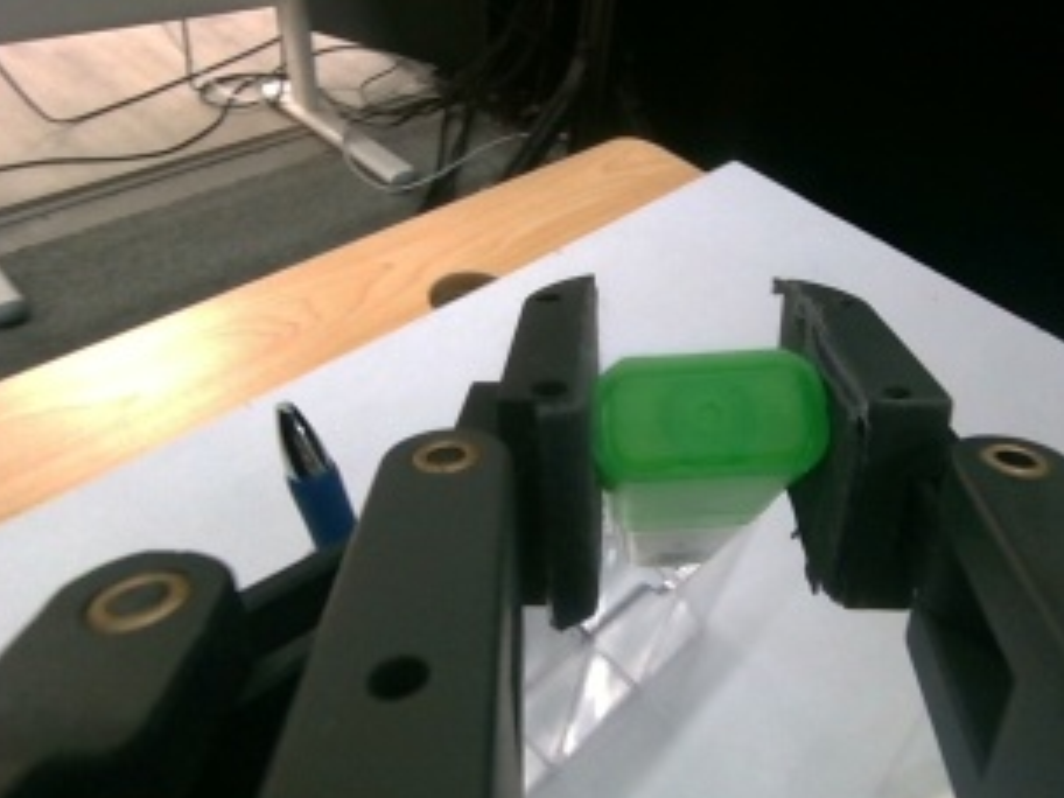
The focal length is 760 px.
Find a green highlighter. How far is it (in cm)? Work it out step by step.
Location: (712, 418)
Opposite edges: (600, 464), (820, 451)
Apparent span = sqrt((820 - 600)^2 + (464 - 451)^2) = 220 px
True span ≈ 2.6 cm
Depth = focal length * true span / apparent span = 760 * 2.6 / 220 = 9.0 cm
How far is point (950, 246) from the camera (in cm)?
102.8
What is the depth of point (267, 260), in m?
1.380
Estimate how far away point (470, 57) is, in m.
1.718
